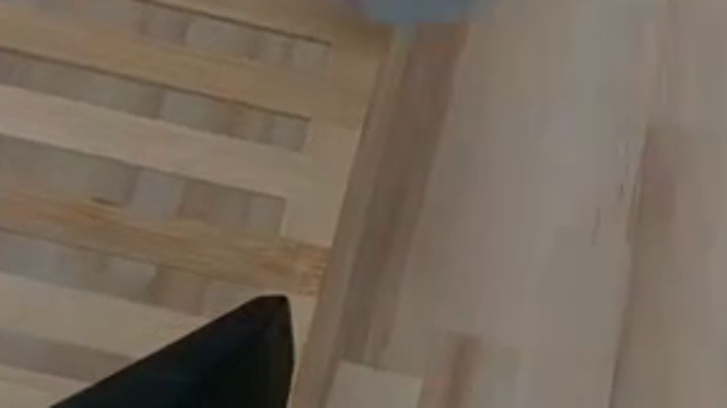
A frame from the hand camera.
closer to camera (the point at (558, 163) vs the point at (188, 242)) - The point at (188, 242).
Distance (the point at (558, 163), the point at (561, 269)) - 5.9 cm.
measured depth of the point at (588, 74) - 44.7 cm.
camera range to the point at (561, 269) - 41.4 cm.
